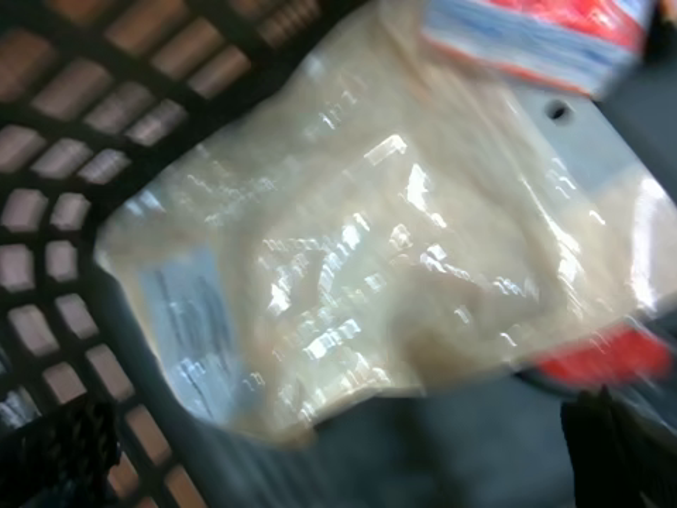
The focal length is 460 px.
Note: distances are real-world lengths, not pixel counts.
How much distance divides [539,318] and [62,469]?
0.476 feet

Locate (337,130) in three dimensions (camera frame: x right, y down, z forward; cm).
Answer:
(0.0, -4.9, 18.4)

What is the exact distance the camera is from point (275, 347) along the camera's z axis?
0.587 feet

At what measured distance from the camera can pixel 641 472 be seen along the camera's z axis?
0.235ft

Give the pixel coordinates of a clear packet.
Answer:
[398,254]

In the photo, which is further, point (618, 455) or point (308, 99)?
point (308, 99)

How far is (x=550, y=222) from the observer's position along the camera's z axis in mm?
166

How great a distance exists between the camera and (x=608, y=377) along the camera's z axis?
0.558ft

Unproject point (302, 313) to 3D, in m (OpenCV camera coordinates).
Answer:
(-0.014, 0.023, 0.177)

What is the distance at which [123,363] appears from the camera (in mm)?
228

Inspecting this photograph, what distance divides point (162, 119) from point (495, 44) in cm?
13.9

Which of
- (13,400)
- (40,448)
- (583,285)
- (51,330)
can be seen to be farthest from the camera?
(51,330)

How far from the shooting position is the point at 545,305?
16.1cm

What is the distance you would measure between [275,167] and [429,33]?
80 mm

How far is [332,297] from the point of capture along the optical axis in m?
0.175

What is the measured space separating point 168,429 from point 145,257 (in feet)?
0.299

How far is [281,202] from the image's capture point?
0.612 ft

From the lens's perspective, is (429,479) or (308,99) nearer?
(308,99)
